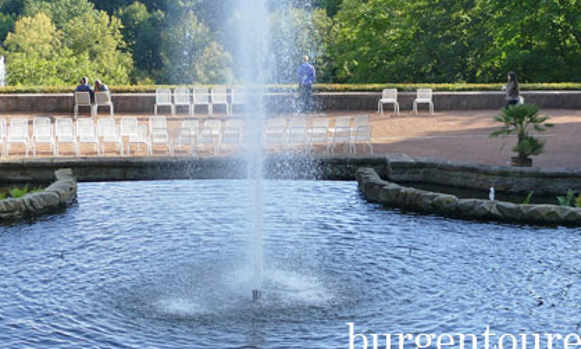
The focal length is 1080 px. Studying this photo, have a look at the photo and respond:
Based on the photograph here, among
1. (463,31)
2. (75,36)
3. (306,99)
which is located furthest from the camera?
(75,36)

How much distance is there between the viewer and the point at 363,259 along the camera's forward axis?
45.0 feet

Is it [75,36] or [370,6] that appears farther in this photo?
[75,36]

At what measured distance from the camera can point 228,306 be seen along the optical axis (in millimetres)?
11609

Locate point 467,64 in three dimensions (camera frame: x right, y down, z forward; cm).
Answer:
(647, -404, 3985)

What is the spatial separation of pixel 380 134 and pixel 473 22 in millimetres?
16549

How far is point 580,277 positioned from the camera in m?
13.0

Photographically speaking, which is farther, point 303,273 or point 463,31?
point 463,31

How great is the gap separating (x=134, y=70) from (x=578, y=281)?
2218 inches

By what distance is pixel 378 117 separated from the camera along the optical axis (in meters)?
26.8

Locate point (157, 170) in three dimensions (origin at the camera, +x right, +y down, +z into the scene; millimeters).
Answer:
(-2437, -75, 19741)

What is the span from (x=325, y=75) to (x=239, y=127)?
29611 millimetres

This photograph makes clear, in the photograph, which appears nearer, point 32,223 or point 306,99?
point 32,223

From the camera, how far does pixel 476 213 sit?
53.6ft

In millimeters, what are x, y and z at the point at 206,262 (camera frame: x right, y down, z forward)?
(-1054, 1090, 13546)

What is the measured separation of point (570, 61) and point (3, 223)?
94.1ft

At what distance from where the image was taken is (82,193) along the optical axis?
59.5 ft

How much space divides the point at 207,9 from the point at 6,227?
2197 inches

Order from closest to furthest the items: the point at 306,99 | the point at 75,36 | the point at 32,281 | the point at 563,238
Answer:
1. the point at 32,281
2. the point at 563,238
3. the point at 306,99
4. the point at 75,36

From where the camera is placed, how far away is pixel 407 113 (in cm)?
2776

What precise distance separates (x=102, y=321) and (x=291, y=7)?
4666 cm

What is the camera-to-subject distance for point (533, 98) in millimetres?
28345

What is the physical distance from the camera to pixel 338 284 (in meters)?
12.5
